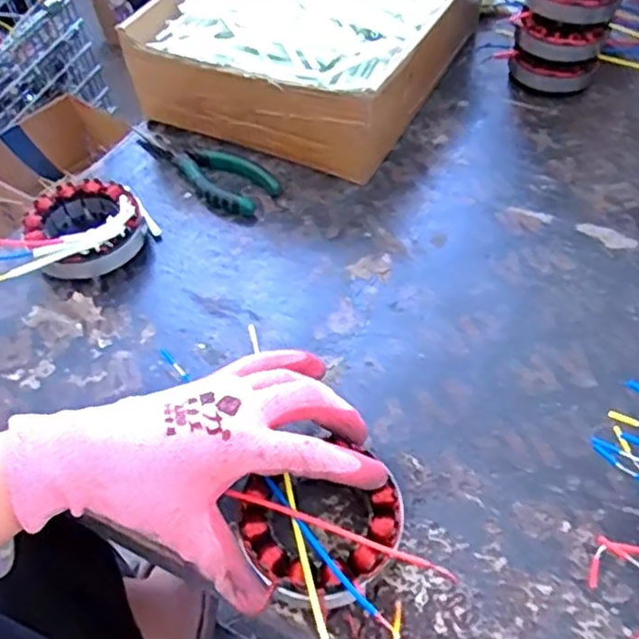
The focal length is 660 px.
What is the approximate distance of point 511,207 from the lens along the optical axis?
0.543 meters

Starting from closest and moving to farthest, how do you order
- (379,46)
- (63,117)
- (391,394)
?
(391,394) < (379,46) < (63,117)

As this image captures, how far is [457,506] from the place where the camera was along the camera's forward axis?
1.260 feet

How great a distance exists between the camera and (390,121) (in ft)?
1.825

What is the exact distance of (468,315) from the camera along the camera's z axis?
47.0 cm

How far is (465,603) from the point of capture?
34.9 cm

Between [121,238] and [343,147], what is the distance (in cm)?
18.8

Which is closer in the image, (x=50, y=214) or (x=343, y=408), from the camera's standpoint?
(x=343, y=408)

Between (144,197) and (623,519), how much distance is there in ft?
1.405

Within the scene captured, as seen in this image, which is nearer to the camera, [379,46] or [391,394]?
[391,394]

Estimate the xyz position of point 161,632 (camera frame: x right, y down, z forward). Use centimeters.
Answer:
(-15.1, 30.1, 65.8)

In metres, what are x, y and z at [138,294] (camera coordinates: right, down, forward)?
(-0.134, -0.019, 0.497)

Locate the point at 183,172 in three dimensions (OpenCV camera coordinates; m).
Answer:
(-0.116, -0.126, 0.568)

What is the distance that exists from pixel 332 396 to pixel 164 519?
0.106 meters

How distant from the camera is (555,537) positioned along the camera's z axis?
1.206ft

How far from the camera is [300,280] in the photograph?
1.630 feet

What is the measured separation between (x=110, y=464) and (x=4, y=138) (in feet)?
3.127

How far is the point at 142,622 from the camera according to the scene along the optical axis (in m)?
0.644

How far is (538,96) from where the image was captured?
64.6 cm

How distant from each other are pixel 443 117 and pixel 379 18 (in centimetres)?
10.9

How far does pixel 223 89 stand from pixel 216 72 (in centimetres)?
2.0

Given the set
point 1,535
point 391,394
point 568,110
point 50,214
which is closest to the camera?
point 1,535

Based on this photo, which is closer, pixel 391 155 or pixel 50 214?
pixel 50 214
